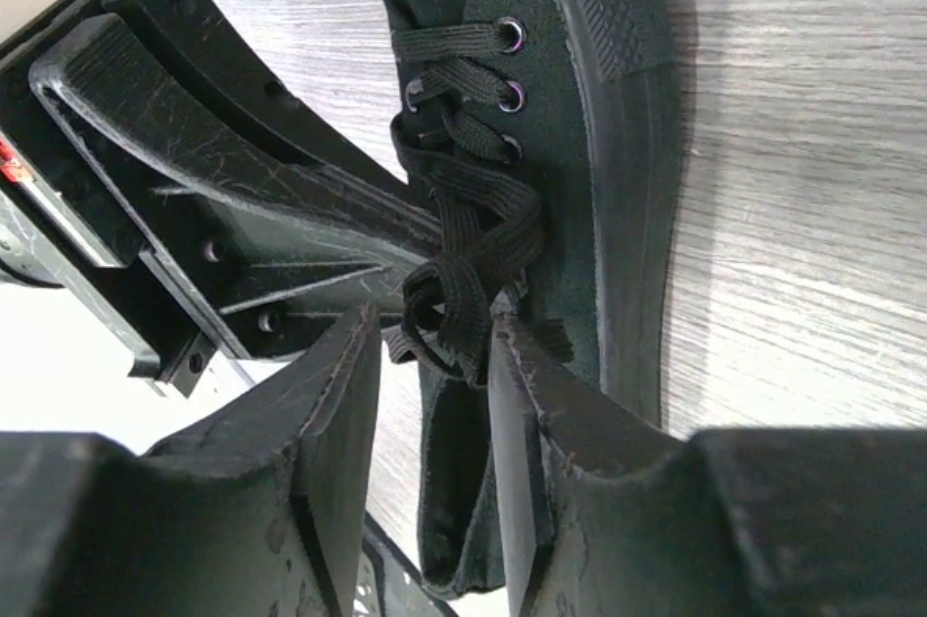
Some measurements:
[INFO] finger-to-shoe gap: 6.4 cm.
